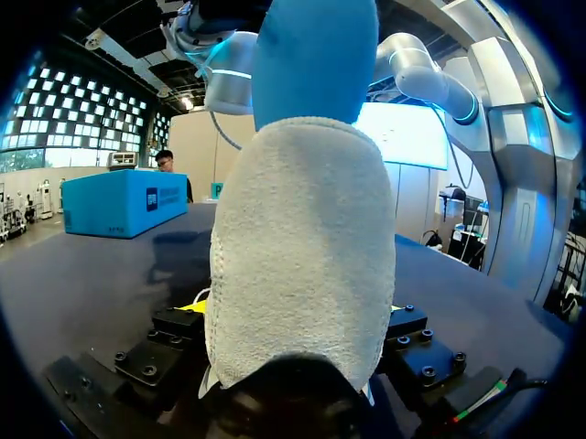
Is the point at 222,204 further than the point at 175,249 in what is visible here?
No

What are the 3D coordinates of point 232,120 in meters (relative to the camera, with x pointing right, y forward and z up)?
(-0.751, 2.123, 1.318)

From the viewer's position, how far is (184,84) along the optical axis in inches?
145.11

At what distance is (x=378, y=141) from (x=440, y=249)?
1.540m

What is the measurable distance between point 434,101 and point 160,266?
672 mm

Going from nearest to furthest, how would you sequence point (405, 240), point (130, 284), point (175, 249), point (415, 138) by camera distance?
1. point (130, 284)
2. point (175, 249)
3. point (405, 240)
4. point (415, 138)

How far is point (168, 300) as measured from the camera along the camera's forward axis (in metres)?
0.150

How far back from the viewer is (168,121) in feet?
14.890

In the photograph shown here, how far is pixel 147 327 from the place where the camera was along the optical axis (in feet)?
0.348

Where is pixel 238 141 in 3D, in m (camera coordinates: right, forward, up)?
(-0.652, 2.178, 1.023)

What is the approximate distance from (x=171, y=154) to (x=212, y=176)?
0.714m

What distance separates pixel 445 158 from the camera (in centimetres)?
136.2

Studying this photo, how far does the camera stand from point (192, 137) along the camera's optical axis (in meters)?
2.179

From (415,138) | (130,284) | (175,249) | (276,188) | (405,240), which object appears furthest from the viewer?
(415,138)

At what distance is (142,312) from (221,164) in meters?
2.415

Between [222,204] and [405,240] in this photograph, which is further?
[405,240]

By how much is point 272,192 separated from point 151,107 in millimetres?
6637

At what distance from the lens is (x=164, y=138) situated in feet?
14.896

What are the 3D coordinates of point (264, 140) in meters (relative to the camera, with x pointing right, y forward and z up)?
(-0.009, 0.060, 0.028)

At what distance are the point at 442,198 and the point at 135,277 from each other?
3.276m

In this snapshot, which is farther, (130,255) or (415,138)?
(415,138)

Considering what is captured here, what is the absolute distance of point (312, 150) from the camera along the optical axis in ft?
0.188

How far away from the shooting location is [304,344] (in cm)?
4.8
